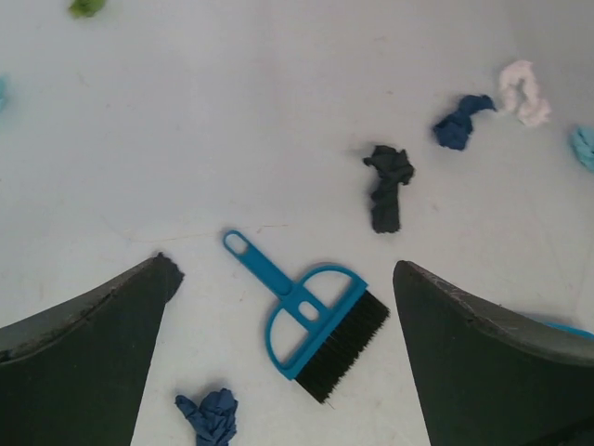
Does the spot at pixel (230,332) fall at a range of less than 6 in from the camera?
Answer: No
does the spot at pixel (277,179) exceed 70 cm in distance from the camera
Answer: No
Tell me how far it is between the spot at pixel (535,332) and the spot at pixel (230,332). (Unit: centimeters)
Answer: Approx. 27.8 cm
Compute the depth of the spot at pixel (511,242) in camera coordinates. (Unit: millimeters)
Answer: Approx. 411 mm
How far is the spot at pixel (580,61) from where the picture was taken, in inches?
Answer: Approx. 20.0 in
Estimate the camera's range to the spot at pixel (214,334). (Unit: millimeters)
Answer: Approx. 330 mm
